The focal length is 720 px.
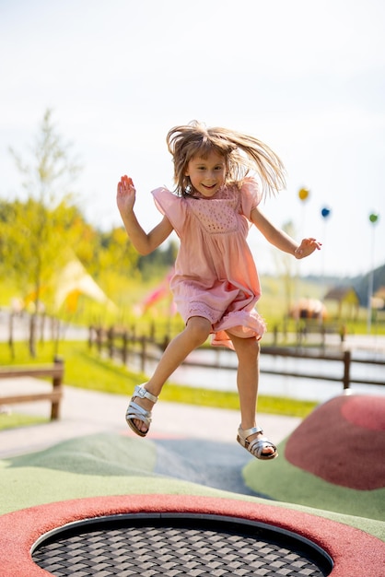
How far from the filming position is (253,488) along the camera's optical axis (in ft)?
23.7

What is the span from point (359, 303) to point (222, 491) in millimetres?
23837

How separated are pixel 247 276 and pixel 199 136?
72 centimetres

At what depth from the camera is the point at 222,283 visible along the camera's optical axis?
3588 millimetres

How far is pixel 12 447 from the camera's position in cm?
912

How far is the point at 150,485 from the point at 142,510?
851 mm

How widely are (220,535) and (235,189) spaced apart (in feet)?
7.12

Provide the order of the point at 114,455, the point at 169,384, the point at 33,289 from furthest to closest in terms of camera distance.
the point at 33,289 > the point at 169,384 > the point at 114,455

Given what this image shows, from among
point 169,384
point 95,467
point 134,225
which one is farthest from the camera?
point 169,384

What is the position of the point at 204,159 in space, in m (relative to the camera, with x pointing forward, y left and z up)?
(3.41, -0.05, 0.61)

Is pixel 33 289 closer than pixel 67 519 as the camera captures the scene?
No

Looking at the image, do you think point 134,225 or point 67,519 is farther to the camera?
point 67,519

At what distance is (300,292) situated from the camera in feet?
106

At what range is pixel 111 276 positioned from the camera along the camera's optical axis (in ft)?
94.7

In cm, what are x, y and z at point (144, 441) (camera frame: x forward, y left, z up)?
(861, 58, -185)

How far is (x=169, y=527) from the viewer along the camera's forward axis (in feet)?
14.8

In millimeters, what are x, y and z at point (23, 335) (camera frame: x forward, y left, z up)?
(25391, 6001, -1652)

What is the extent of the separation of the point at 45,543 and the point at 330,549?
1626 millimetres

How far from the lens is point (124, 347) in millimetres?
19469

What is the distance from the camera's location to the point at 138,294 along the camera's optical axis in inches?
1547

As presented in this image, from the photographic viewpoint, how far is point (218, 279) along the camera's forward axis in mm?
3605

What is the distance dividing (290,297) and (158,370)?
1017 inches

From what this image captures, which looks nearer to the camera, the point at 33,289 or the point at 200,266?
the point at 200,266
